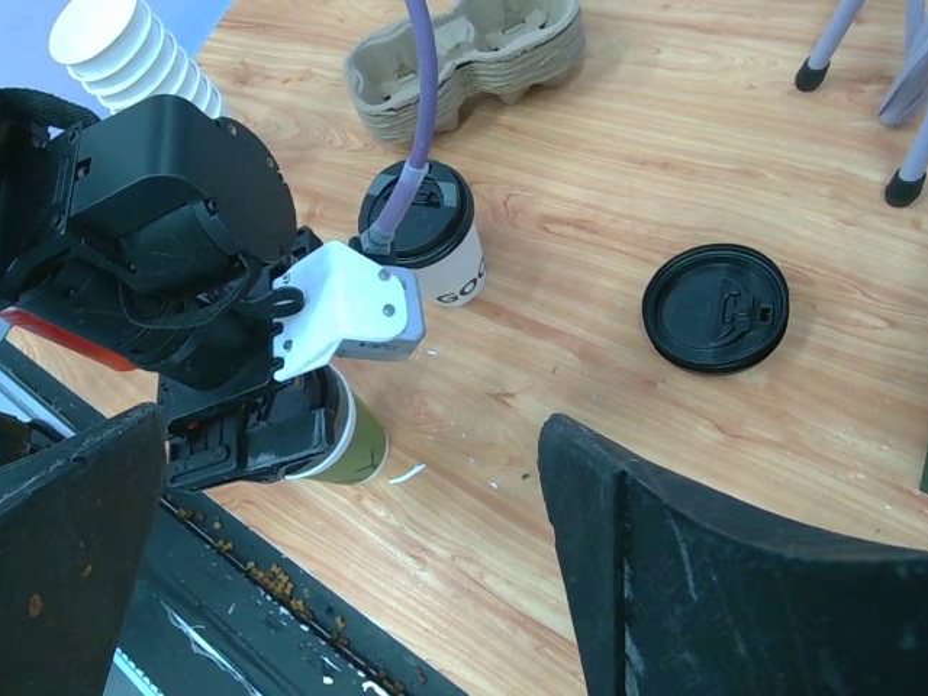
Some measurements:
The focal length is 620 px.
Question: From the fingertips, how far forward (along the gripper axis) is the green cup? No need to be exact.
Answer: 15 centimeters.

